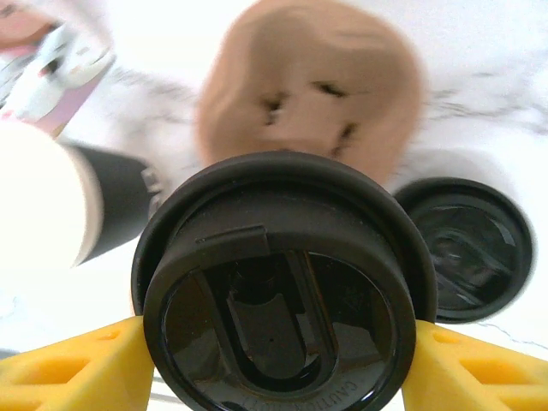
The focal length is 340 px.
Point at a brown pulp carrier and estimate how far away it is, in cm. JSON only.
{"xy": [317, 77], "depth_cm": 19.8}
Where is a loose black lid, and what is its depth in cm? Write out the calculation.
Position in the image: (467, 248)
Opposite edges: (450, 178), (496, 311)
Apparent size = √((496 − 450)² + (311 − 178)²) = 141 px
Actual size ≈ 8.1 cm
Distance = focal length × actual size / apparent size = 340 × 8.1 / 141 = 19.5 cm
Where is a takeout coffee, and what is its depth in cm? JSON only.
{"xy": [282, 292], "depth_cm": 8.1}
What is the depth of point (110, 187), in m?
0.199
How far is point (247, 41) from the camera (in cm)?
17.7
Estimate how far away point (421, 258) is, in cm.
9.2
